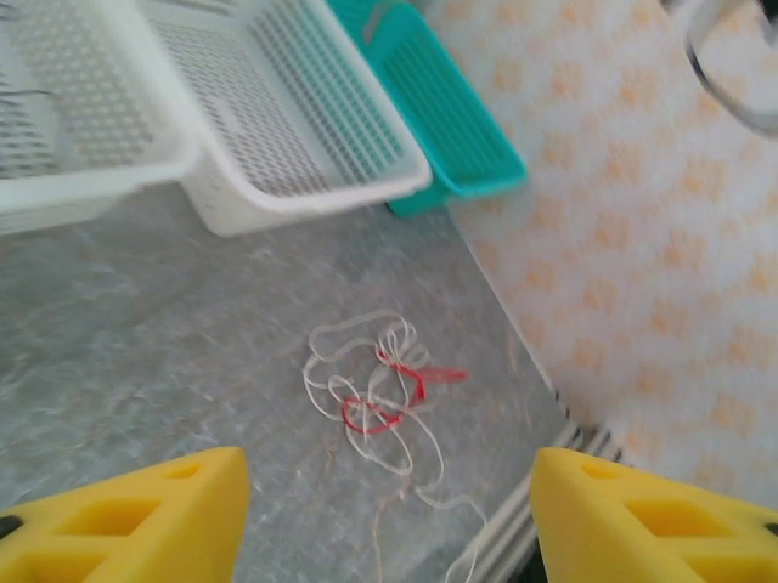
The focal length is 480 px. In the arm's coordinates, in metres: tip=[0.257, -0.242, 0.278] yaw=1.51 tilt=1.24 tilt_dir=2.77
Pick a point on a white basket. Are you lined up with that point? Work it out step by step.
White basket: pixel (90, 134)
Spot straight below the gripper: below the image
Offset right in the image ≈ -0.100 m
Offset up in the image ≈ 0.281 m
Image right, in the arm's axes = (cos(yaw), sin(yaw)) = (cos(1.51), sin(1.51)) = (0.061, 0.998)
Image up, in the arm's axes = (-sin(yaw), cos(yaw)) = (-0.998, 0.061)
Move = offset right × image right + offset up × image up = -0.100 × (0.061, 0.998) + 0.281 × (-0.998, 0.061) = (-0.287, -0.083) m
New position = tip + move = (0.257, -0.242) + (-0.287, -0.083) = (-0.030, -0.325) m
Length of the move = √((-0.287)² + (-0.083)²) = 0.299 m
Lined up (within 0.02 m)? 0.299 ≥ 0.02, so no
